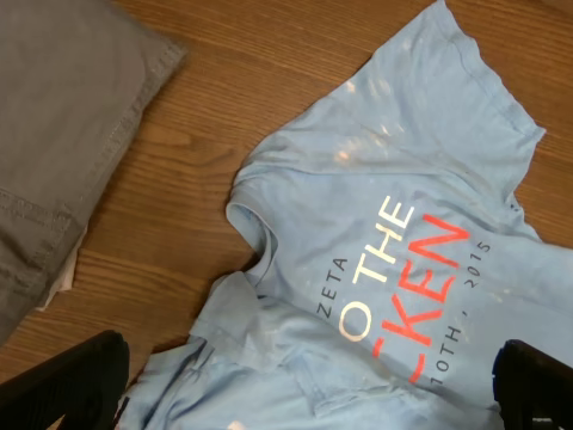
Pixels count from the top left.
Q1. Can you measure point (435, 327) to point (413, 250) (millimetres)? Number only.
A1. 83

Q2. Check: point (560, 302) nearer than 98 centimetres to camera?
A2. Yes

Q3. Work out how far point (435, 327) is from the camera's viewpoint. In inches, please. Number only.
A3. 15.1

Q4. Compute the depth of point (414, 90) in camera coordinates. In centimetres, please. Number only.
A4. 38.4

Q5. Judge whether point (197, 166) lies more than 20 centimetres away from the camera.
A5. Yes

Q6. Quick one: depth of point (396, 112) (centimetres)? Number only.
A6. 38.2

